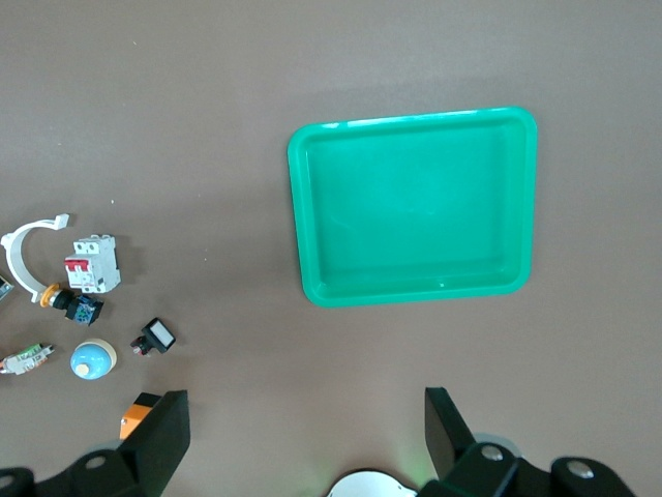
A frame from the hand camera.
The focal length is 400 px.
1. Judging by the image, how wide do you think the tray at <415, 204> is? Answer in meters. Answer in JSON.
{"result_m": 0.330}
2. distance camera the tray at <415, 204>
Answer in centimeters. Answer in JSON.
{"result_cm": 57.8}
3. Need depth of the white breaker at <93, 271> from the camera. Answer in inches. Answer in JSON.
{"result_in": 21.8}
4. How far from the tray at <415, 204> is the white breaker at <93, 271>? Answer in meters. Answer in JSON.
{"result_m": 0.463}
